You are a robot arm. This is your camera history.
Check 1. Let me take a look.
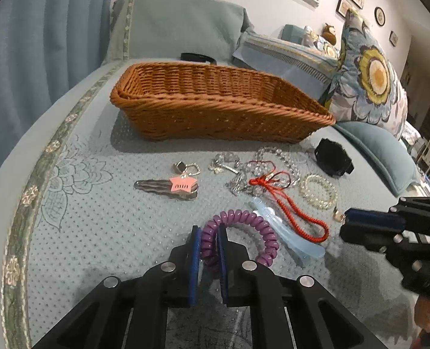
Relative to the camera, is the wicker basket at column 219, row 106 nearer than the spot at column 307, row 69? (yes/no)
Yes.
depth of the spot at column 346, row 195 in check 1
203 millimeters.
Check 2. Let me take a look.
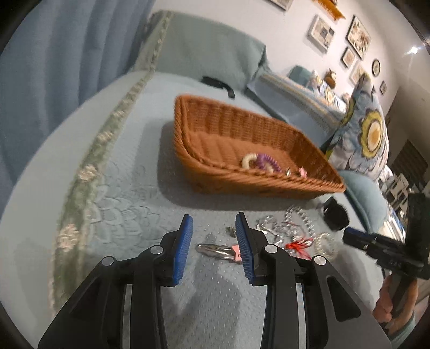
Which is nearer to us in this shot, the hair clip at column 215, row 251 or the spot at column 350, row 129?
The hair clip at column 215, row 251.
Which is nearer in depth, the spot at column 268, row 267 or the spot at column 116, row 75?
The spot at column 268, row 267.
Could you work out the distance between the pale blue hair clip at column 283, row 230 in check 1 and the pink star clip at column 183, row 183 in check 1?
91 millimeters.
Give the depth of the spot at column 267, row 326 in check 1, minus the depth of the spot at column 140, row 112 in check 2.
-261 millimeters.
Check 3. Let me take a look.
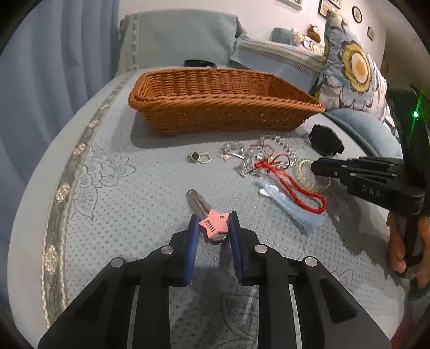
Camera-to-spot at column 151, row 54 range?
767 millimeters.
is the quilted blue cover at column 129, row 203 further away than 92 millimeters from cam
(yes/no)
Yes.
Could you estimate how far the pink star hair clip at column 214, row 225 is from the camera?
119 millimeters.
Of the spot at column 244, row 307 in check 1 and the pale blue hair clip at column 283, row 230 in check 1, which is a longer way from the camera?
The pale blue hair clip at column 283, row 230 in check 1.
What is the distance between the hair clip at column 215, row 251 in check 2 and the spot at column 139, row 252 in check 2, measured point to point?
71 millimeters.
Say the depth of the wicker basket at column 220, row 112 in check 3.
191 millimeters.
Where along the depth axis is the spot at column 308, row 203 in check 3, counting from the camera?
153 millimeters.
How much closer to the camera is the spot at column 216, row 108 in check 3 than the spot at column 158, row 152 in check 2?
52 millimeters.
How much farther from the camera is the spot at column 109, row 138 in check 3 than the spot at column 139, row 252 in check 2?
85 millimeters.
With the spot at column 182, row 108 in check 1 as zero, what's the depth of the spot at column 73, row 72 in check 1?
332 millimeters.
